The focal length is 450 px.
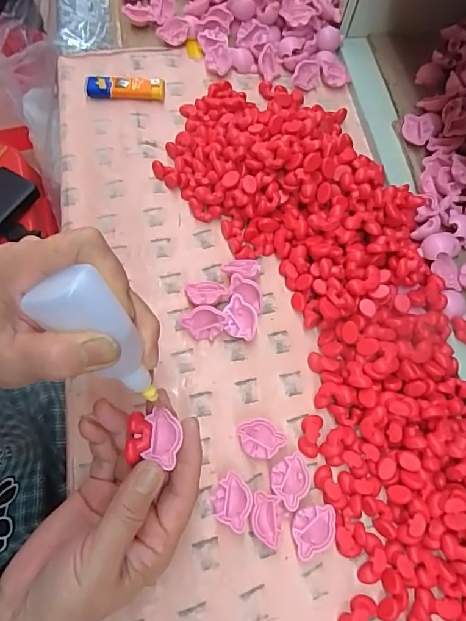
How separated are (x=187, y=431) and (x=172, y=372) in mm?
84

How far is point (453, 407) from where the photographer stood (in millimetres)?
350

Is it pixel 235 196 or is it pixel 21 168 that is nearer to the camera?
pixel 235 196

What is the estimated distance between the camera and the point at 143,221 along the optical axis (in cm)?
41.4

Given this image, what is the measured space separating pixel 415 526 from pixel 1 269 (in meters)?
0.30

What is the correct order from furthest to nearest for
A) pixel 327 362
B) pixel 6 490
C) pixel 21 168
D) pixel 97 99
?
1. pixel 21 168
2. pixel 97 99
3. pixel 327 362
4. pixel 6 490

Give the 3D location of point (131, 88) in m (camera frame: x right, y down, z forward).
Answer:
(-0.105, -0.230, 0.468)

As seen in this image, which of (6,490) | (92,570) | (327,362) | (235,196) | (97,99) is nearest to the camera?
(92,570)

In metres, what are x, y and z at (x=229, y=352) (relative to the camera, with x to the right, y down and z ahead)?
(-0.003, 0.034, 0.371)

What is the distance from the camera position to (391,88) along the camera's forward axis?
49.7 cm

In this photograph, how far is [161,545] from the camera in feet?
0.90

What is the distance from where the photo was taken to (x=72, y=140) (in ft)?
1.49

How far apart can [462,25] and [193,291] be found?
44.4cm

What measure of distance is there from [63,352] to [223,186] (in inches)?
9.38

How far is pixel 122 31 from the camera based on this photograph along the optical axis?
0.52m

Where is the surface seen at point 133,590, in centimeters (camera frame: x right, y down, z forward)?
(-5.8, 16.5, 26.6)

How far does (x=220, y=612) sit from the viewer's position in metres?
0.30

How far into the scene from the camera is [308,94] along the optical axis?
50.8 cm

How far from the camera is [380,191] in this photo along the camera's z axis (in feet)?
1.28

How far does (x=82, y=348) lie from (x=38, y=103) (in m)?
0.70

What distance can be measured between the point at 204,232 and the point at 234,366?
5.12 inches

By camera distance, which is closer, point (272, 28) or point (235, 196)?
point (235, 196)

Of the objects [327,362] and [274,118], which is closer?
[327,362]
